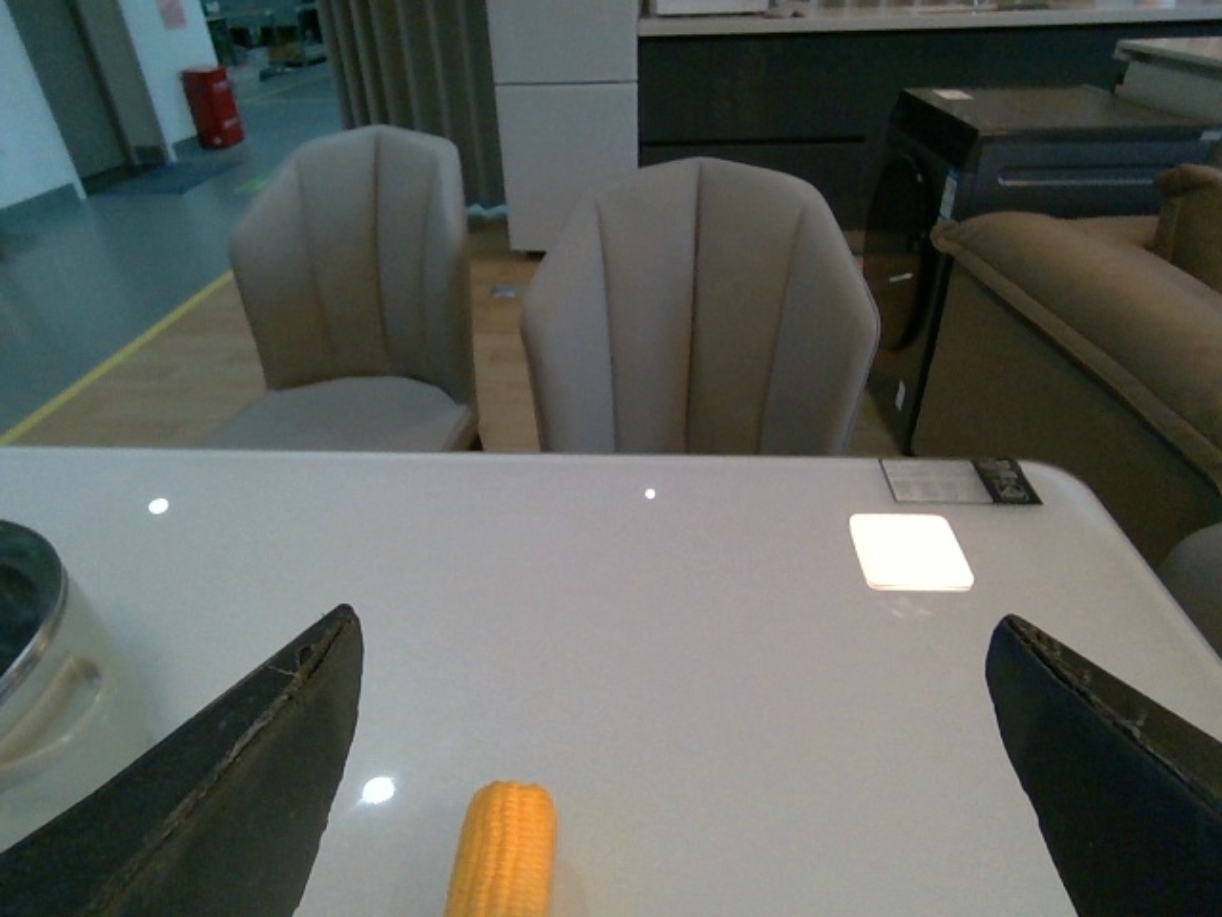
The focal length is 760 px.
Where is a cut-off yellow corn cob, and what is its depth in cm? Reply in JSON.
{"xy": [506, 845], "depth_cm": 36.4}
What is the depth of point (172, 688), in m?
0.529
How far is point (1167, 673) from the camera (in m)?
0.544
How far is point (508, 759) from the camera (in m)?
0.480
